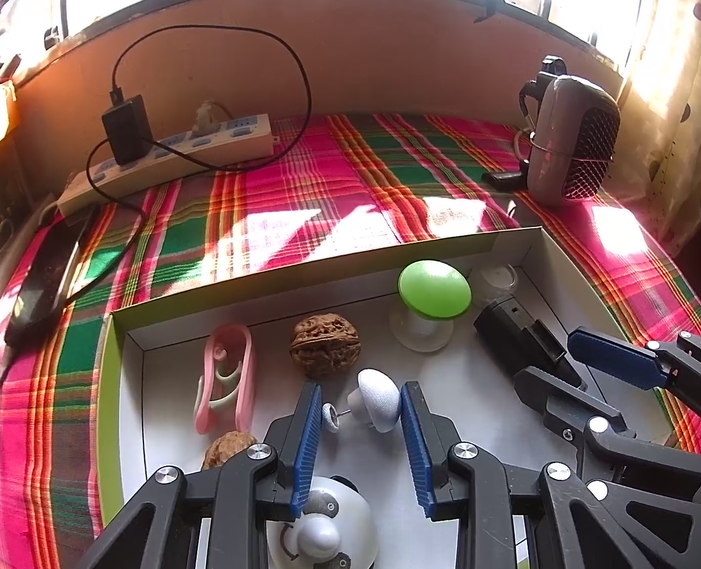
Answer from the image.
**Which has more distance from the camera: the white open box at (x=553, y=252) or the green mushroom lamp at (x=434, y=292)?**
The white open box.

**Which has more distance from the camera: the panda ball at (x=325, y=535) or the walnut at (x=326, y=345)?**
The walnut.

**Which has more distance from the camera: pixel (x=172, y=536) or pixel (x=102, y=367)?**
Pixel (x=102, y=367).

